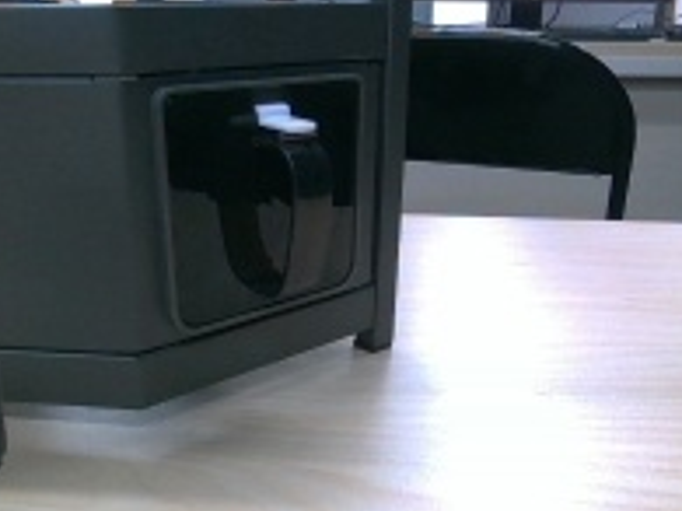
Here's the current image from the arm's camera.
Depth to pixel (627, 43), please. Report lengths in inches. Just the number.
62.7
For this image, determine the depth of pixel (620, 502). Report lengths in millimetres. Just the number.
203
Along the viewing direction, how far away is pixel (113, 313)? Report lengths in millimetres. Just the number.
210
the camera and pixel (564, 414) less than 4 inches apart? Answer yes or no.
No
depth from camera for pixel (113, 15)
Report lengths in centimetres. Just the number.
18.5
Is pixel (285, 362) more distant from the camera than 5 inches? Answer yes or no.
Yes
